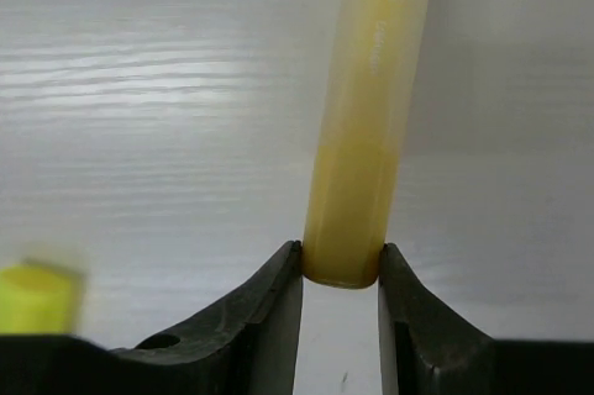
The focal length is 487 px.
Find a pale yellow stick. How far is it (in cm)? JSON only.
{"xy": [370, 84], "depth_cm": 12.6}
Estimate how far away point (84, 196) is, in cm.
18.4
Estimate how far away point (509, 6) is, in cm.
17.0
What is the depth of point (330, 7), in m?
0.167
